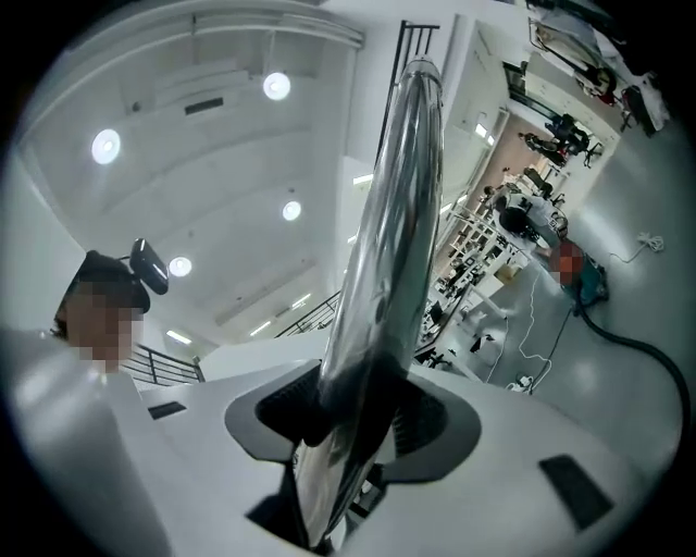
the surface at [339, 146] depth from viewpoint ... 12.0 feet
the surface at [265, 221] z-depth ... 15.5 feet
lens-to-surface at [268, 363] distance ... 10.9 feet
